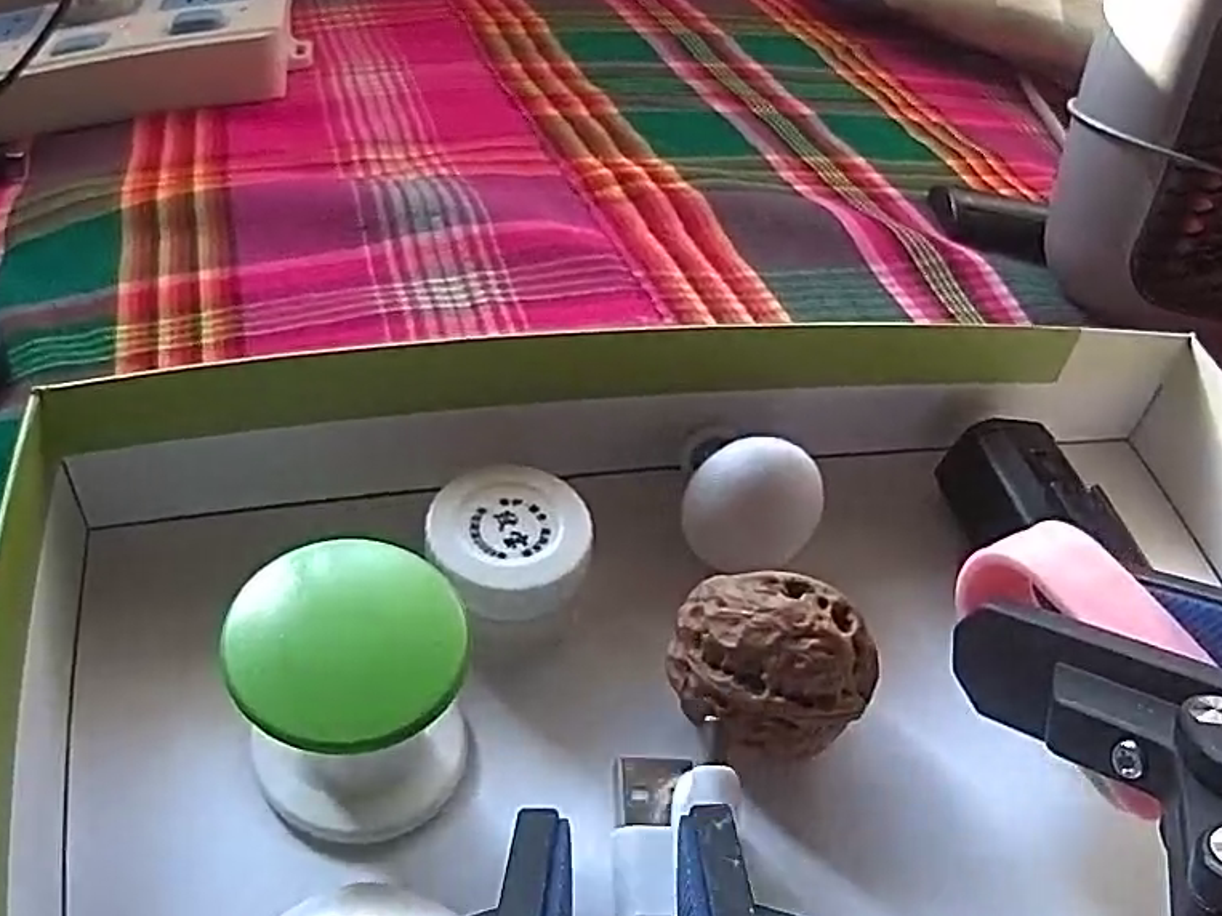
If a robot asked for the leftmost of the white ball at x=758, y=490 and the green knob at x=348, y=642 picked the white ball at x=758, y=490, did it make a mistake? Yes.
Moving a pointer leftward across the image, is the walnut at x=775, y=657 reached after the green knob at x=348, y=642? No.
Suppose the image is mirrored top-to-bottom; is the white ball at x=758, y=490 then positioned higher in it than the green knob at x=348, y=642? No.
